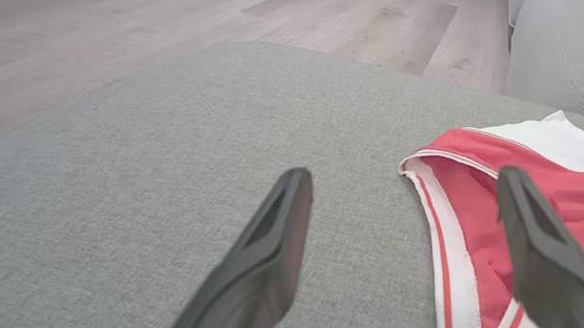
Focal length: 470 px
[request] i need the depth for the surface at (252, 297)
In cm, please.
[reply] 7.8 cm.
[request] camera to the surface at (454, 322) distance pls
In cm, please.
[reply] 20.9 cm.
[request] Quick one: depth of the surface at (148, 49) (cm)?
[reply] 142.4 cm.
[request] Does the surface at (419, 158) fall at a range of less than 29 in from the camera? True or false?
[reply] True.
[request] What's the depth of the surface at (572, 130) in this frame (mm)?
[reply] 381 mm.
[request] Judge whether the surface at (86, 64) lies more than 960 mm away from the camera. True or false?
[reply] True.
